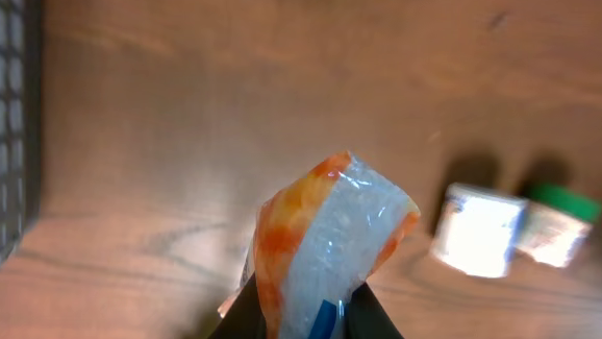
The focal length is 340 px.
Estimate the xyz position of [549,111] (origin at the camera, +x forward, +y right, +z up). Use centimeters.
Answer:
(39.2, 29.7, 7.0)

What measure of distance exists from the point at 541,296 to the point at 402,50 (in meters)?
0.379

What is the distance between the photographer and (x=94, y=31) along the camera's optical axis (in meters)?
0.342

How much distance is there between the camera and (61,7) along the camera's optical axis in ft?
1.101

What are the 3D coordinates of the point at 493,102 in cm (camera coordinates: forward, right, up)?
(38.5, 22.4, 7.8)

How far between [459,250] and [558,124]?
0.673 ft

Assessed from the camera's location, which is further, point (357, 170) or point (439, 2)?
point (439, 2)

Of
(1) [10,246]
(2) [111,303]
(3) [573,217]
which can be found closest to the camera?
(1) [10,246]

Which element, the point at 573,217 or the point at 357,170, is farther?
the point at 573,217

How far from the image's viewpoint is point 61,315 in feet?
1.333

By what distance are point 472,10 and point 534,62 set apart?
0.097m

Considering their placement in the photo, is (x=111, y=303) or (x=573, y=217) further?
(x=111, y=303)

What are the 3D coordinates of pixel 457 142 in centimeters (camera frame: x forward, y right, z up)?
(39.3, 18.5, 3.2)

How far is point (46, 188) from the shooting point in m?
0.372

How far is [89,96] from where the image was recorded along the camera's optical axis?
35.5 cm

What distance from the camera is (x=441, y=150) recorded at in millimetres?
393

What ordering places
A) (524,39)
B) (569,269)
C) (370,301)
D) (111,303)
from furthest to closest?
(569,269), (111,303), (524,39), (370,301)

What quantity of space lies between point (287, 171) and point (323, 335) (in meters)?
0.318

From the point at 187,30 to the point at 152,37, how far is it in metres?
0.037

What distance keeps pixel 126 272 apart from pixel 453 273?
0.402m

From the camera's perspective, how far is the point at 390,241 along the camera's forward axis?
84 mm

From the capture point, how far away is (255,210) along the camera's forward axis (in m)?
0.394

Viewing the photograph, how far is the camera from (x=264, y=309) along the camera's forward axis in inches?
2.79
